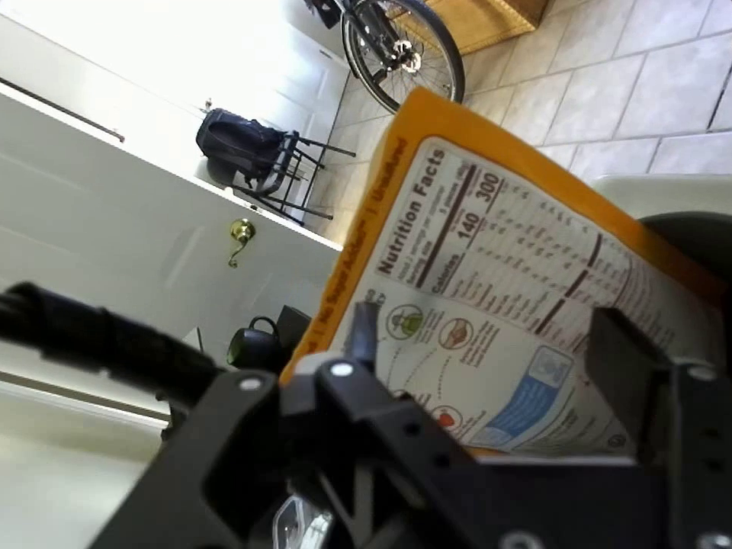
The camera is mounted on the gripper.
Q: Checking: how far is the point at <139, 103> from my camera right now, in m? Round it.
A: Approximately 3.34 meters.
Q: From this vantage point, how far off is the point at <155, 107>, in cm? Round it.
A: Roughly 338 centimeters.
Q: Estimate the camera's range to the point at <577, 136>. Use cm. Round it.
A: Looks like 184 centimeters.
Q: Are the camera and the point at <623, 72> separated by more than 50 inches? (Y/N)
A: Y
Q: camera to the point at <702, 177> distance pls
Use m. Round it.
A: That's 0.37 meters.
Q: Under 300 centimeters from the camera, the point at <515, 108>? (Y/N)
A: Y
